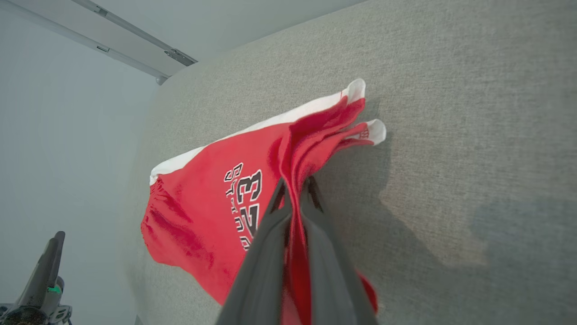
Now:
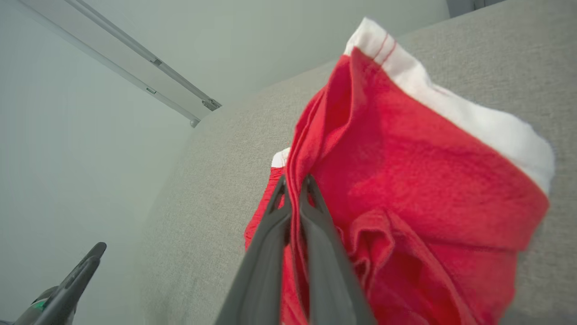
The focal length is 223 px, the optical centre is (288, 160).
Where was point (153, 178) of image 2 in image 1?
[128, 144]
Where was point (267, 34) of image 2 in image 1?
out of view
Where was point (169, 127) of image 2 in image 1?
[133, 87]
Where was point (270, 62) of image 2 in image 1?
[228, 8]
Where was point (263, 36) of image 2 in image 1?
out of view
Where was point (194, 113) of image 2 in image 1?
[159, 68]
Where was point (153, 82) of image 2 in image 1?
[104, 37]
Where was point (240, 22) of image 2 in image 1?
out of view
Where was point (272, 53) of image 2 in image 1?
out of view
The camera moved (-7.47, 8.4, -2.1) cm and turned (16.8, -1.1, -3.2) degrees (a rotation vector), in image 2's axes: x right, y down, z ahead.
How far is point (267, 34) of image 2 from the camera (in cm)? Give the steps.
Match in image 1: out of view, so can't triangulate
Depth ≈ 62.1 cm
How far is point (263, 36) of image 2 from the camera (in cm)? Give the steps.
Match in image 1: out of view, so can't triangulate
Depth ≈ 63.3 cm
